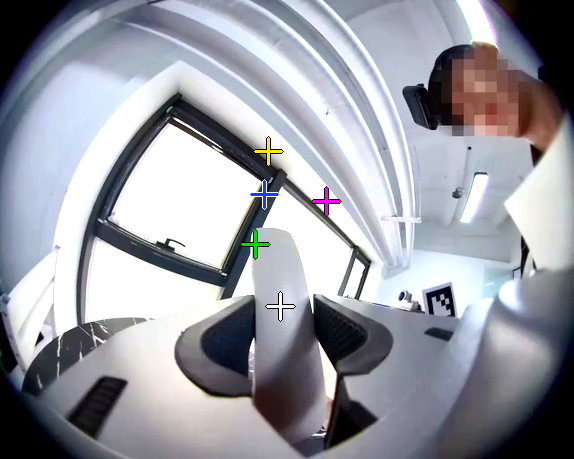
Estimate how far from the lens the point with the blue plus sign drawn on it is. Approx. 958 millimeters.
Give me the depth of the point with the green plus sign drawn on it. Approx. 118 millimeters.
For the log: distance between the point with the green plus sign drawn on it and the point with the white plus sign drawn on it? Approx. 55 millimeters.
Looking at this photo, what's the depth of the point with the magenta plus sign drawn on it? Approx. 1162 millimeters.
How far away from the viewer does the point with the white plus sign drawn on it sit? Approx. 93 millimeters.
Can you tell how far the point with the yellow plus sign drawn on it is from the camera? Approx. 851 millimeters.
